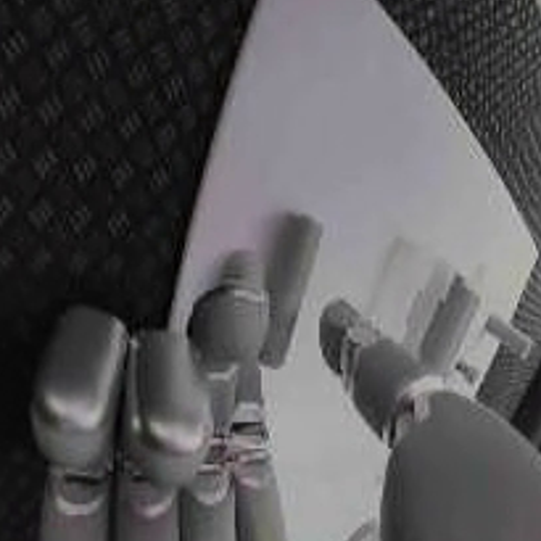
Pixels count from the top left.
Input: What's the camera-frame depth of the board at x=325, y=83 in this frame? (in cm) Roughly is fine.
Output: Maybe 13 cm.
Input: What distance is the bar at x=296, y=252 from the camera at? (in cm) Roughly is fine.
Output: 13 cm, roughly.
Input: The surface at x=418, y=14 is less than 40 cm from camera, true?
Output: Yes.
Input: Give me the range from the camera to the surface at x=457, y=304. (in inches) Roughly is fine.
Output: That's 7 in.
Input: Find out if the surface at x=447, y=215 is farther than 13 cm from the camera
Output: Yes.
